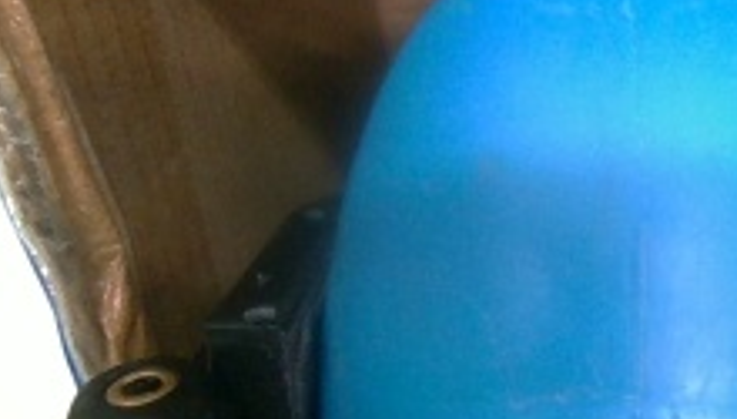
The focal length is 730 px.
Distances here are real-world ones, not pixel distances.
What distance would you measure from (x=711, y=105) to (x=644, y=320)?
0.022m

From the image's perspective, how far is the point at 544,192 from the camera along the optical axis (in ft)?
0.221

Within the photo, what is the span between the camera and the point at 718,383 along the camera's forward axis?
0.204ft

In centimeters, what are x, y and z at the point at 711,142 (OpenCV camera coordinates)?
(3.3, -0.7, 6.6)

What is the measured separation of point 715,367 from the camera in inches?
2.46

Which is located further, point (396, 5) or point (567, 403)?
point (396, 5)

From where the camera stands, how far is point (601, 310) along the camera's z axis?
0.212ft

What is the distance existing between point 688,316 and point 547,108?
0.024 m

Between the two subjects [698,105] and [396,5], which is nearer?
[698,105]

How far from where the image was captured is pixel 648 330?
0.063 metres

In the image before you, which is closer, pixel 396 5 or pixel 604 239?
pixel 604 239

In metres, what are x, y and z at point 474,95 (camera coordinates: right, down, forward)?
(0.011, -0.011, 0.072)

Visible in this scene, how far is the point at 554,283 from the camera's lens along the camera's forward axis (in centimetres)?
6.6

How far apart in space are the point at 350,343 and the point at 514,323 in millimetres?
18

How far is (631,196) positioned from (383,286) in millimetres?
26

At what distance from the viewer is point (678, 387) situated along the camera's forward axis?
2.45 inches

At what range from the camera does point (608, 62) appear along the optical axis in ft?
0.228

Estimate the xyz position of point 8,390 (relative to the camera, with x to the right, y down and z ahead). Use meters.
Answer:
(-0.143, 0.073, 0.324)

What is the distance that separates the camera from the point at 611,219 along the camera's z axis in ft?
0.215

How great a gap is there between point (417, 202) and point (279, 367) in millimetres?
21
